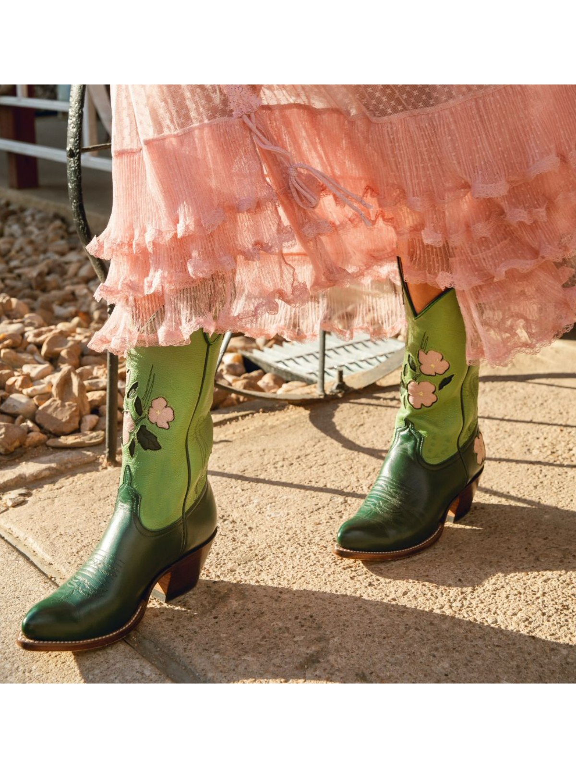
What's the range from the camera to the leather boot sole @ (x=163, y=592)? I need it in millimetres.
approx. 1411 millimetres
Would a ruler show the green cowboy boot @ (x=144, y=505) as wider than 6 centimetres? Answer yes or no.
yes
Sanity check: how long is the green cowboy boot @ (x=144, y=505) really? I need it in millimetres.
approx. 352 millimetres
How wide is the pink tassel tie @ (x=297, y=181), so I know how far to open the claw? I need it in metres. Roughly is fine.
approx. 0.03 metres
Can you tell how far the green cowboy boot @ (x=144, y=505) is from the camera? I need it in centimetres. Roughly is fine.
approx. 135 centimetres
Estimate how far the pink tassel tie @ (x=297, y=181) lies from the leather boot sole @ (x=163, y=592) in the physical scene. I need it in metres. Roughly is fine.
approx. 0.48 metres
